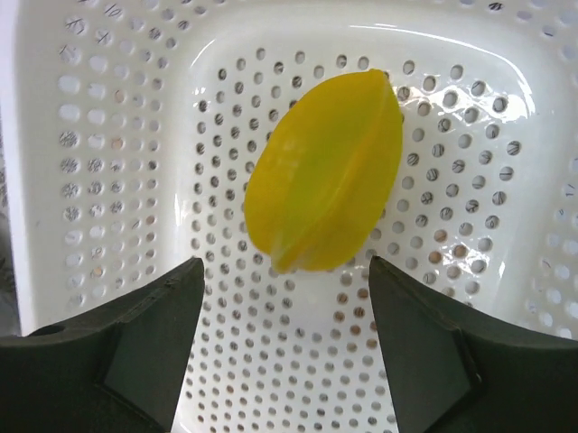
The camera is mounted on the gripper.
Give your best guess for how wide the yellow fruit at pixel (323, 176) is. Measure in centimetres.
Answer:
5.7 cm
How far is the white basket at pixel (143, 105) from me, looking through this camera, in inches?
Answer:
7.4 in
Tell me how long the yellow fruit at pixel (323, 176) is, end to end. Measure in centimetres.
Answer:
9.3 cm
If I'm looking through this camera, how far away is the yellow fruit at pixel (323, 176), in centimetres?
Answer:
13.9 cm
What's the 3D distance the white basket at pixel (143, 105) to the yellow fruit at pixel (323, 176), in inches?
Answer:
4.4 in
